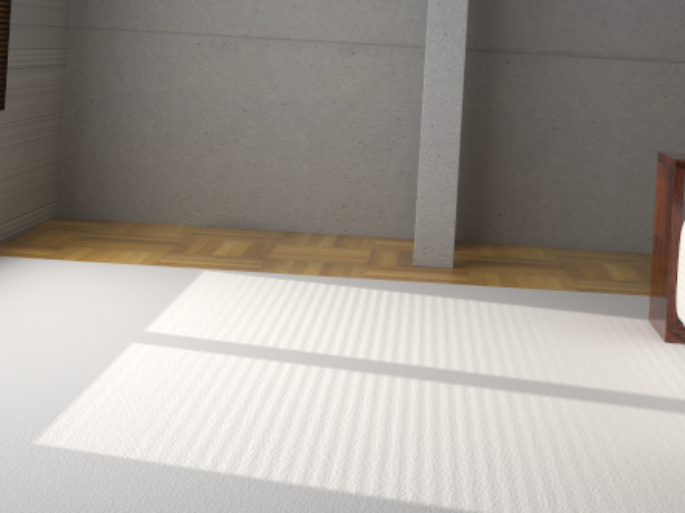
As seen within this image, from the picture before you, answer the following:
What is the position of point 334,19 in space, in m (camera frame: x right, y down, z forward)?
(-0.05, -1.34, 7.67)

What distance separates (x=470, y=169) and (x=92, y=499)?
15.4 feet

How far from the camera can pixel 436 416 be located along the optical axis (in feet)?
13.9

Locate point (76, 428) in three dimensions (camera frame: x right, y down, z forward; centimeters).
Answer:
(-73, 46, 393)

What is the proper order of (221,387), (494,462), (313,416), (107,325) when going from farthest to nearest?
1. (107,325)
2. (221,387)
3. (313,416)
4. (494,462)

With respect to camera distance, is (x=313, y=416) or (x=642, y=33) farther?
(x=642, y=33)

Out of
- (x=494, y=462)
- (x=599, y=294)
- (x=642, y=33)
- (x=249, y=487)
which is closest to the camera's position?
(x=249, y=487)

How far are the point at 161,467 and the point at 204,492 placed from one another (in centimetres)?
21

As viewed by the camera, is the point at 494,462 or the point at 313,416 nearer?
the point at 494,462

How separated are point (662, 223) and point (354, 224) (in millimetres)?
2611

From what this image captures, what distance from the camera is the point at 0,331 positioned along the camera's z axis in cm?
504

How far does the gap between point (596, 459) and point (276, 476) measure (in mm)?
903

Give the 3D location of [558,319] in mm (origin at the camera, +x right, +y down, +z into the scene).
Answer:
(902, 256, 5776)

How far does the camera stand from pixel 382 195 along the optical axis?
7813mm

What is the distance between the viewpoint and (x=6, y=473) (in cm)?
353

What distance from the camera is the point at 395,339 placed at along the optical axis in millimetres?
5242

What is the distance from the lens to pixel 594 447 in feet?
13.1

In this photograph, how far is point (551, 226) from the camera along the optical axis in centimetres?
778

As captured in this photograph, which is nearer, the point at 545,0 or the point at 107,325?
the point at 107,325

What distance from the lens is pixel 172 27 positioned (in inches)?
305

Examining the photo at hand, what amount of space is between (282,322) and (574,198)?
2.83m

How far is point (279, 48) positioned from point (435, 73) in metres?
1.30

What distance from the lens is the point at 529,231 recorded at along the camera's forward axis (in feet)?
25.6
